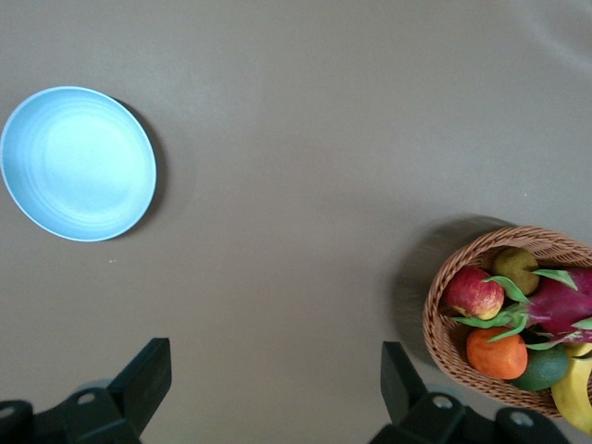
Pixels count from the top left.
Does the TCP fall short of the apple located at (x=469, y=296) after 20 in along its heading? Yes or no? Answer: no
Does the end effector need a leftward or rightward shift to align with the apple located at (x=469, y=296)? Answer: right
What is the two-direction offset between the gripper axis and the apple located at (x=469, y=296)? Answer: right by 8.9 in and down by 2.0 in
